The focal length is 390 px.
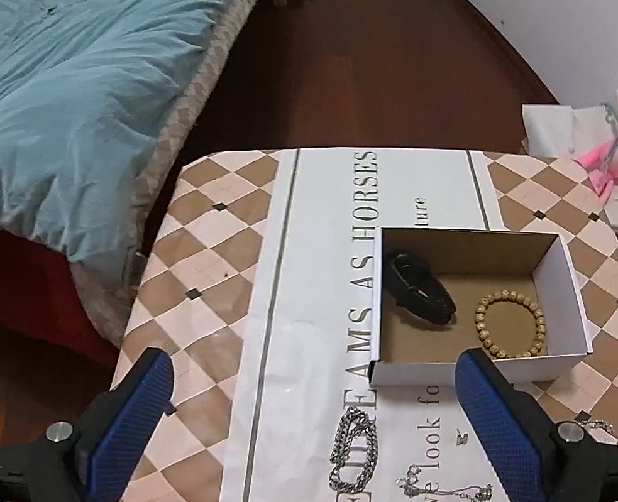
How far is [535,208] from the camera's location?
405mm

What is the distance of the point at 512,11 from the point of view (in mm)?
1276

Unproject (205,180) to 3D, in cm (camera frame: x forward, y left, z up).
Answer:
(47.9, 13.3, 9.0)

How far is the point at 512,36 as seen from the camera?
134.8cm

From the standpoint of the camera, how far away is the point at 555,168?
43.9 centimetres

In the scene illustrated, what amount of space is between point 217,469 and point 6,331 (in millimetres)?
997

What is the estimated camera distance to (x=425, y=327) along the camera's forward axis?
0.339 m

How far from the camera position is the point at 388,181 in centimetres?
44.9

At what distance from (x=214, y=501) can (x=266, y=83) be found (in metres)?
1.446

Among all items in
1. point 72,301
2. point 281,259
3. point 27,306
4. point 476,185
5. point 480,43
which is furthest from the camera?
point 480,43

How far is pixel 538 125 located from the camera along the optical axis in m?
0.855

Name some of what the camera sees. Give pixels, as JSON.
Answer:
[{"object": "heavy chain", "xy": [356, 452]}]

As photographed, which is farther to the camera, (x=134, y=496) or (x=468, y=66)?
(x=468, y=66)

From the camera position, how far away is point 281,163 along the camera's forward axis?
482mm

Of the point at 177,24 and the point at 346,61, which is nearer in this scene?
the point at 177,24

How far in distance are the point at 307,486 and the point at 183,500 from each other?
0.106 m

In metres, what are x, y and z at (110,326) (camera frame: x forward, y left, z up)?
(0.488, 0.280, -0.107)

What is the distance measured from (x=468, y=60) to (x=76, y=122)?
5.264 ft
